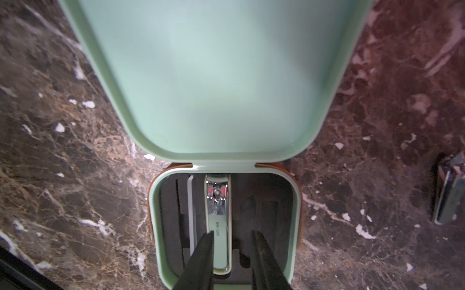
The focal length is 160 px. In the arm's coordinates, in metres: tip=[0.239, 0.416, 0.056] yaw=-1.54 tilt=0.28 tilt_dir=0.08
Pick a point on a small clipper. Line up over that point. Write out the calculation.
Small clipper: pixel (217, 181)
Spot straight below the gripper: (231, 214)
Gap right in the picture ≈ -0.010 m
Gap up in the picture ≈ 0.025 m
Picture right, in the arm's axes = (cos(yaw), sin(yaw)) = (cos(-1.54), sin(-1.54)) = (0.031, -1.000)
Picture up, in the arm's axes = (-sin(yaw), cos(yaw)) = (1.000, 0.031)
Move = gap right · picture right + gap up · picture up = -0.010 · (0.031, -1.000) + 0.025 · (1.000, 0.031) = (0.025, 0.011) m
Goal = tip + move = (0.239, 0.416) + (0.025, 0.011) = (0.264, 0.427) m
Distance to move = √(0.025² + 0.011²) = 0.027 m
Already lined up (within 0.02 m)? 0.027 ≥ 0.02, so no
